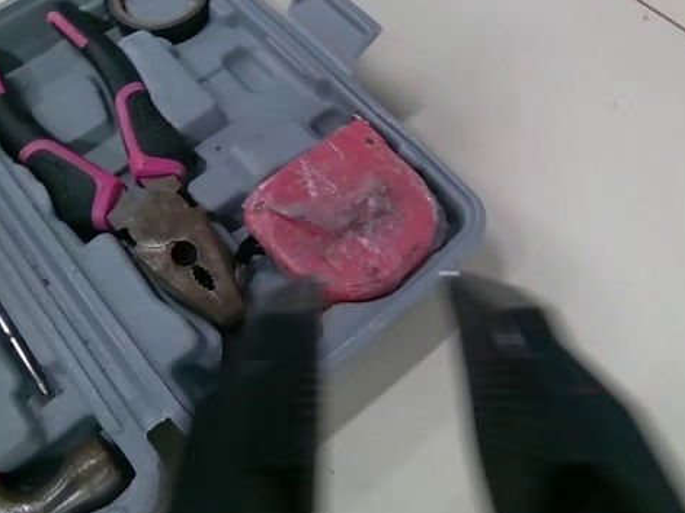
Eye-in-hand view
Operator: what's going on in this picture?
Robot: a dark, blurry gripper is over the edge of an open grey tool case that holds pliers with black and pink handles and a worn red tape measure, on a pale surface.
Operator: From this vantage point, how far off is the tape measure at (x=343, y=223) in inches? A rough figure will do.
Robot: From where the picture was taken, the tape measure at (x=343, y=223) is about 7 inches away.
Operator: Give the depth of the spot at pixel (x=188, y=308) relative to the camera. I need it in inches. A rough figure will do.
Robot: The spot at pixel (x=188, y=308) lies at roughly 7 inches from the camera.
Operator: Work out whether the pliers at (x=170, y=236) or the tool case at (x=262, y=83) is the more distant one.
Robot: Depth comparison of the pliers at (x=170, y=236) and the tool case at (x=262, y=83): the farther is the tool case.
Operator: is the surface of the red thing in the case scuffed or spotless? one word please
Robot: scuffed
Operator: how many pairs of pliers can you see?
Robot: there is one pair of pliers.
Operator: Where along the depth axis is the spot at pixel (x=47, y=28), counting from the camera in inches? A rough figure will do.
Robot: From the viewpoint of this photo, the spot at pixel (x=47, y=28) is 9 inches away.
